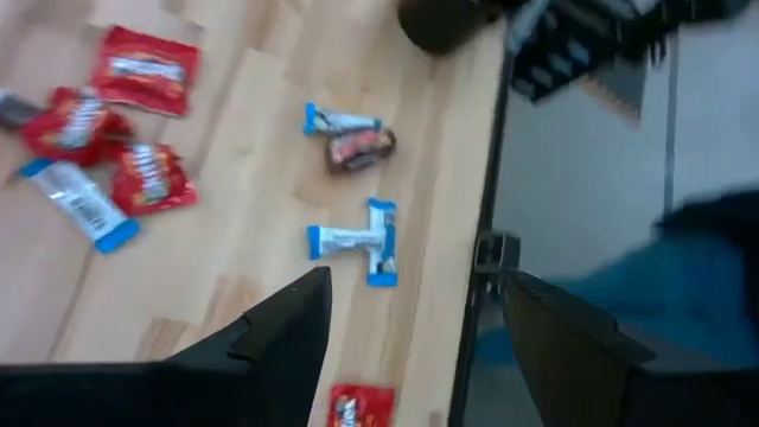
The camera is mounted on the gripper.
(1) Figure out whether the red packet at [146, 69] lies left or right of the hand.
Solution: left
(2) In the tool frame, what's the up/down move from the current aim to the red packet at [146, 69], in centimeters?
Solution: 6.4 up
(3) how far till the fingertips are even with the red packet at [146, 69]
Report lengths in centimeters. Leave out the unit.
Solution: 28.1
